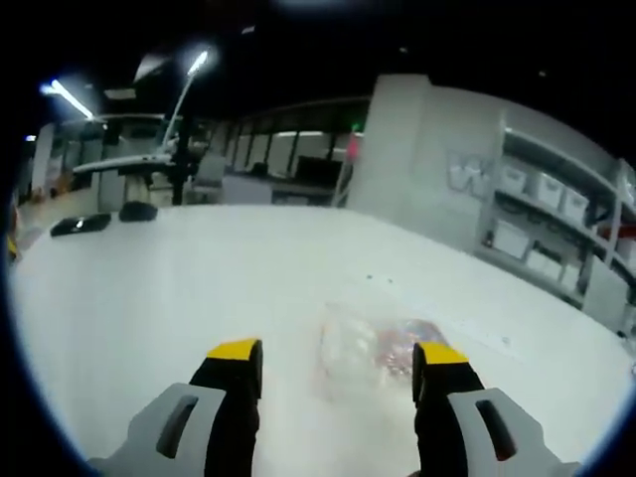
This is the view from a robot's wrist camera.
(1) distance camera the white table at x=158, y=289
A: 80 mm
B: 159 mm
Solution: B
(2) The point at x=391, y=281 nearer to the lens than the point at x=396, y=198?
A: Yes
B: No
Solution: A
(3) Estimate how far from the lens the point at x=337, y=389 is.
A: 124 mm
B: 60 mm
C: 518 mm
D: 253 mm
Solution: A
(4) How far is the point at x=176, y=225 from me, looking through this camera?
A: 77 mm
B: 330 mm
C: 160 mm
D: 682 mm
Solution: B
